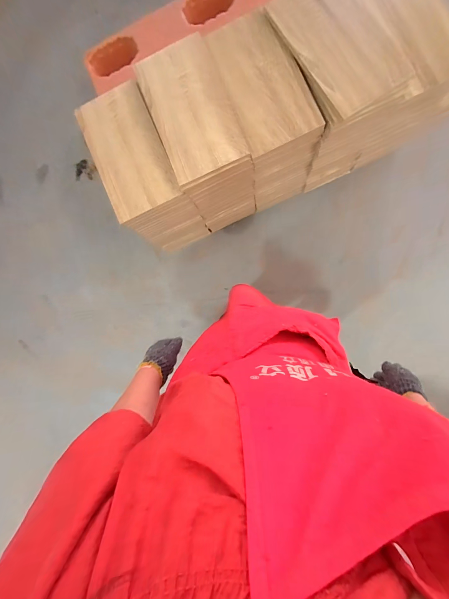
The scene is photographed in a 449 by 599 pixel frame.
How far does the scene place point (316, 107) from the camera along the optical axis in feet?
2.163

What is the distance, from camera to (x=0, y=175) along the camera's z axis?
1321 mm

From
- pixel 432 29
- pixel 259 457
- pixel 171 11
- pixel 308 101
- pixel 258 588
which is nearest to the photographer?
pixel 258 588

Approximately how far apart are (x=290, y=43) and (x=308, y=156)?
261mm

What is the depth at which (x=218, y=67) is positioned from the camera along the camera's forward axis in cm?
67.4

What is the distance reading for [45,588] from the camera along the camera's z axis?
0.135m

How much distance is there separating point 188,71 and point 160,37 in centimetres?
69.4

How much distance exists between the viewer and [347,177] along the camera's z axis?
51.79 inches

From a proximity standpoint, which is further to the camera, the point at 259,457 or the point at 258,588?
the point at 259,457

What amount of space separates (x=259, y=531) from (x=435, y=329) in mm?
1568

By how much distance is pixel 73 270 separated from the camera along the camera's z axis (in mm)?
1354

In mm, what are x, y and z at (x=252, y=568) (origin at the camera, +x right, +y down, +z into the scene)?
(13, 125, 127)

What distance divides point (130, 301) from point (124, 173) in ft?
2.324

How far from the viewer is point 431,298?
1333mm

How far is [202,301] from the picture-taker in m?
1.243

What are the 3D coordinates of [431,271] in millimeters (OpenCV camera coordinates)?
(998, -134, 1306)

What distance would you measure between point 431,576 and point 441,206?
4.719ft

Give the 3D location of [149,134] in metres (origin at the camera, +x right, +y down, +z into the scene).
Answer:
(-0.200, -0.440, 0.720)

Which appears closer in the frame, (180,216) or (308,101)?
(308,101)

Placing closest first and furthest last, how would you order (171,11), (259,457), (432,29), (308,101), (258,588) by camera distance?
(258,588) → (259,457) → (308,101) → (432,29) → (171,11)

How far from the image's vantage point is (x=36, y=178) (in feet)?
4.326

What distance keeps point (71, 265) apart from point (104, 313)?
290 mm
